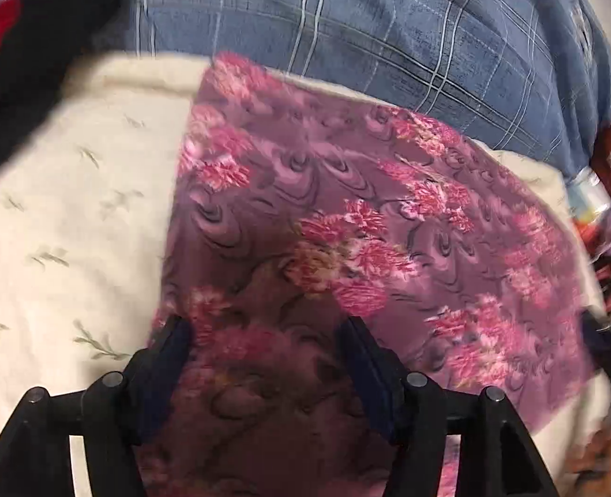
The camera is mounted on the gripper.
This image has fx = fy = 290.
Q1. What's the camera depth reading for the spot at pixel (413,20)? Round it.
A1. 8 inches

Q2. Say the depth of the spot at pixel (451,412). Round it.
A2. 3 inches

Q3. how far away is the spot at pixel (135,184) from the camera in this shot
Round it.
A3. 6 inches

